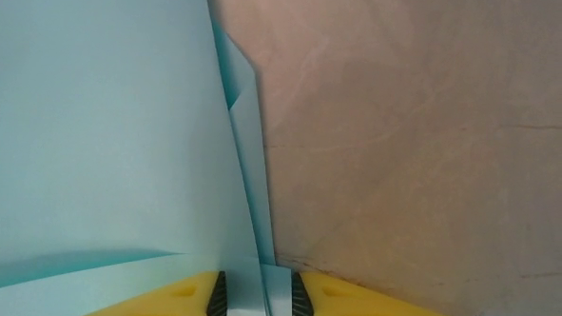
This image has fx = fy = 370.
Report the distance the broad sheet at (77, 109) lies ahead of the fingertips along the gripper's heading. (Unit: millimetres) 15
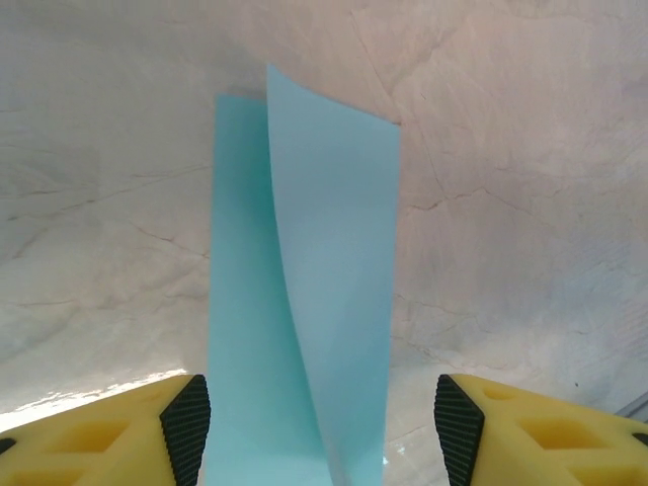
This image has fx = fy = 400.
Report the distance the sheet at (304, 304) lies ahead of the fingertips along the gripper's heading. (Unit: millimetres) 93
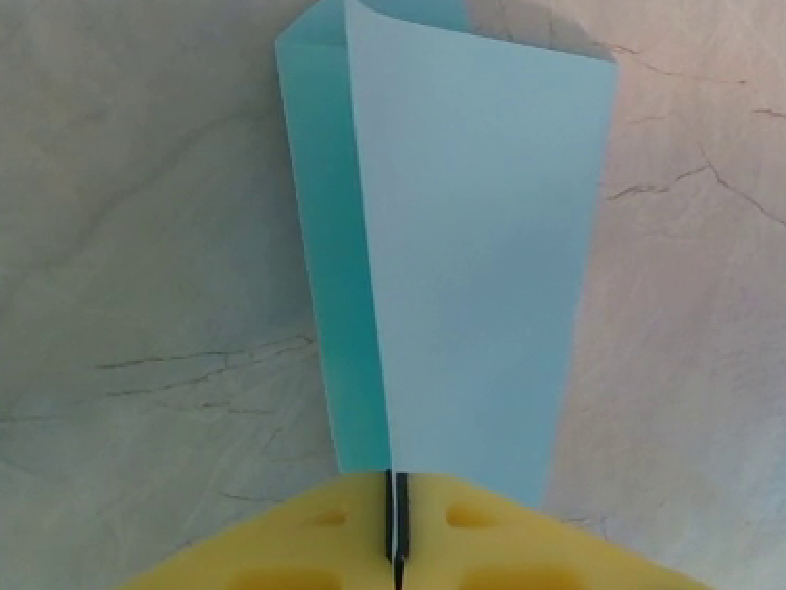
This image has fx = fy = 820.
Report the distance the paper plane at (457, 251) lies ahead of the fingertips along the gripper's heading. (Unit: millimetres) 43
